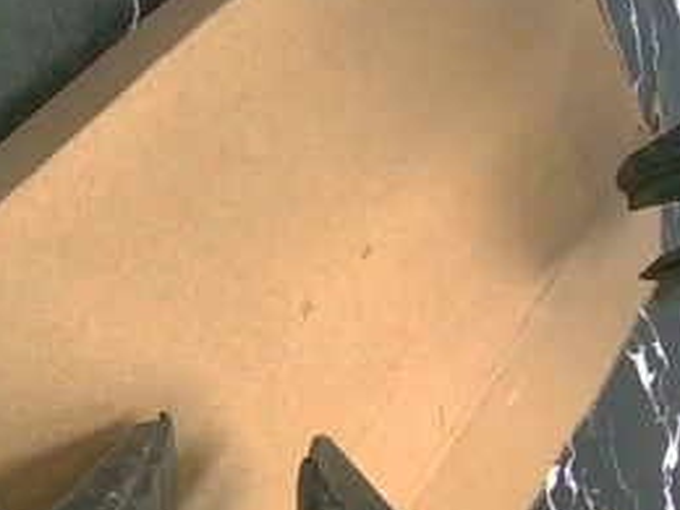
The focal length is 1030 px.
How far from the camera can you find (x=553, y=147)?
0.738 ft

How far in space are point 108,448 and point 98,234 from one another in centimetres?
3.1

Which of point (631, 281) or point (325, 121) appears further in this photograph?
point (631, 281)

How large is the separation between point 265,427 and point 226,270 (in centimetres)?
2.7

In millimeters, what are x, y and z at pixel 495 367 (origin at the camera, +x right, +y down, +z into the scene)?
(31, 23, 210)

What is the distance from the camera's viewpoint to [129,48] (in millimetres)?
179

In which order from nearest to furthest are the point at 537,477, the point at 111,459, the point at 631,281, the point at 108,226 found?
the point at 111,459, the point at 108,226, the point at 537,477, the point at 631,281

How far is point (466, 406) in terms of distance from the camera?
8.02 inches

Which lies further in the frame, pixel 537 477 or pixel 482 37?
pixel 537 477

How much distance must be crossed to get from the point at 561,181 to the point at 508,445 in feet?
0.190

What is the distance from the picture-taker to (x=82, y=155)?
14.3cm

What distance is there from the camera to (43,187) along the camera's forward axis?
5.42 inches

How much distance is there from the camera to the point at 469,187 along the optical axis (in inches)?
8.05

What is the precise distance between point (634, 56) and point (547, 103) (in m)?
0.151

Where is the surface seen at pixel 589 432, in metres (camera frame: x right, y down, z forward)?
(0.080, 0.058, 0.338)

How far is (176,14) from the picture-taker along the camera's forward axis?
0.589ft

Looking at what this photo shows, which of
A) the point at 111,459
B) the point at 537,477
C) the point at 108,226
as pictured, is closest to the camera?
the point at 111,459

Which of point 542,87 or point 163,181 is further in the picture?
point 542,87

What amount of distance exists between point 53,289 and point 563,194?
126 millimetres

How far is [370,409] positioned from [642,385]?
8.11 inches

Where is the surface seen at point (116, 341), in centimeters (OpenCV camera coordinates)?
(-3.2, 1.2, 14.5)

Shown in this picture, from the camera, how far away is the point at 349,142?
181 millimetres

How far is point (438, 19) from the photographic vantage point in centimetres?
19.8
